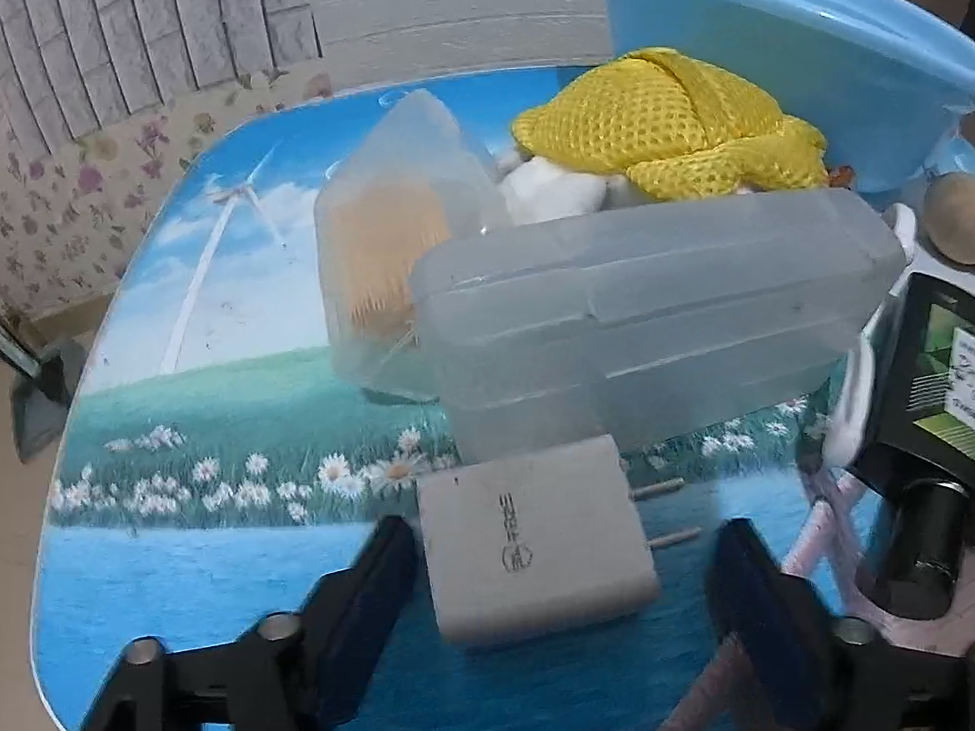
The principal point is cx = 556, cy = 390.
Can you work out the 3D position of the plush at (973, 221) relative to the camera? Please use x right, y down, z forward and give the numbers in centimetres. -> (18.3, -7.5, 16.4)
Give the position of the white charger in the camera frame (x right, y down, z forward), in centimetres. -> (-0.6, 3.0, 9.7)
